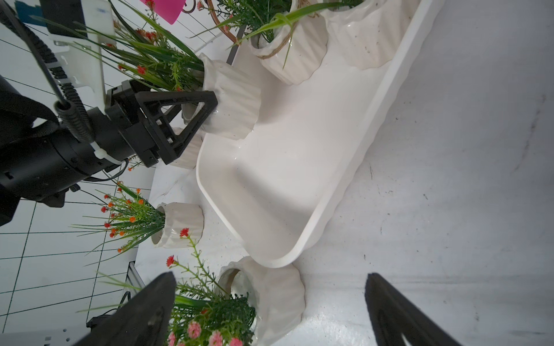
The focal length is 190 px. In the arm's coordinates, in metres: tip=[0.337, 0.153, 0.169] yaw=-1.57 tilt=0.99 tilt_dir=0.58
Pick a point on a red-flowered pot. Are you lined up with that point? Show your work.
Red-flowered pot: pixel (237, 113)
Spot straight below the gripper: (363, 261)
Offset right in the picture ≈ -0.105 m
Offset up in the picture ≈ 0.163 m
Picture right, in the arm's axes = (cos(yaw), sin(yaw)) = (cos(-1.57), sin(-1.57)) = (0.001, -1.000)
Picture up, in the arm's axes = (-sin(yaw), cos(yaw)) = (1.000, 0.001)
Move = offset right × picture right + offset up × picture up = -0.105 × (0.001, -1.000) + 0.163 × (1.000, 0.001) = (0.163, 0.105) m
New position = tip + move = (0.337, 0.153) + (0.163, 0.105) = (0.500, 0.258) m
Distance to move = √(0.163² + 0.105²) = 0.194 m
Lined up (within 0.02 m)? 0.194 ≥ 0.02, so no
